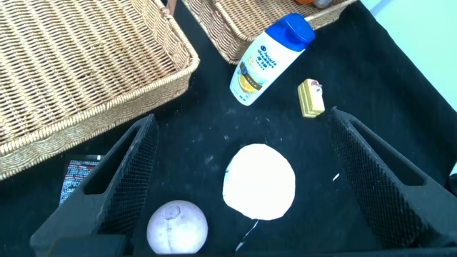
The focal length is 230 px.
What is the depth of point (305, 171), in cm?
39.2
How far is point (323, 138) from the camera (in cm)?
43.4
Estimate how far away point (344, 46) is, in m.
0.56
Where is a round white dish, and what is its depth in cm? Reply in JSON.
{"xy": [258, 180], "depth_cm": 31.5}
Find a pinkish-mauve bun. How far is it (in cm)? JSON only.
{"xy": [177, 228], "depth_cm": 24.7}
